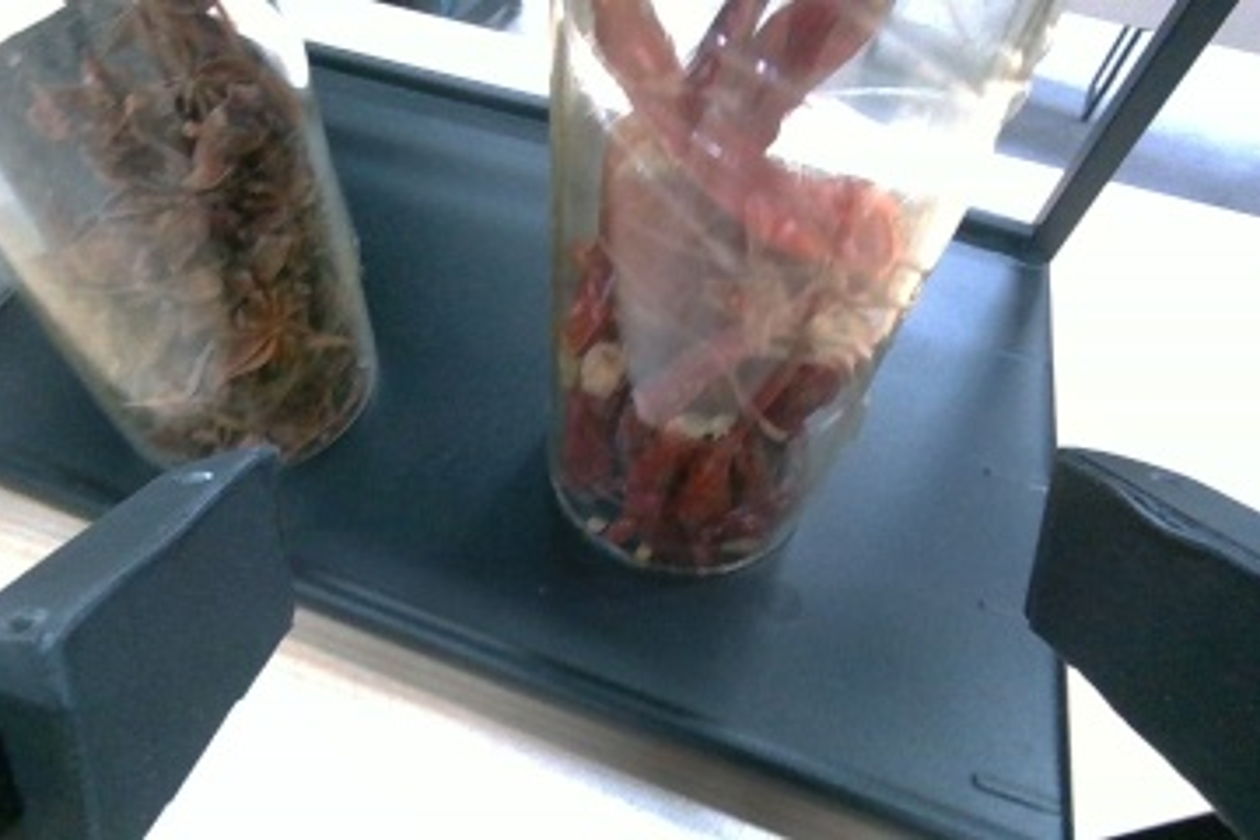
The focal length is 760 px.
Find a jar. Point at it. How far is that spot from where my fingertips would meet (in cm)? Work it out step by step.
Where the fingertips would meet: pixel (653, 463), depth: about 11.2 cm
Jar: pixel (117, 131), depth: about 12.0 cm
Ahead = object depth - fingertip depth = 12.0 - 11.2 = 0.8 cm
Right of the fingertips: about -8.4 cm
Down from the fingertips: about -5.2 cm
Straight-line distance = sqrt(ahead^2 + right^2 + down^2) = sqrt(0.8^2 + (-8.4)^2 + (-5.2)^2) = 9.9 cm
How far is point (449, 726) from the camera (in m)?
0.160
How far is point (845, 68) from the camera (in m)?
0.088
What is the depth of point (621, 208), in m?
0.109
